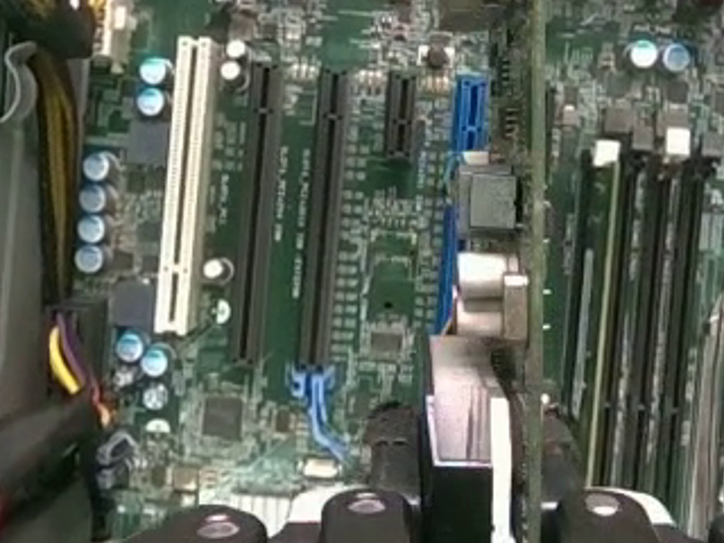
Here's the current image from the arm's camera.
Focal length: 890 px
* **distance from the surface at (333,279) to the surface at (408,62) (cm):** 6.9
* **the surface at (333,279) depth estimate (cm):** 27.0
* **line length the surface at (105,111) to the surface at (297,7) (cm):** 6.6
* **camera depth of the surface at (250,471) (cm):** 27.8
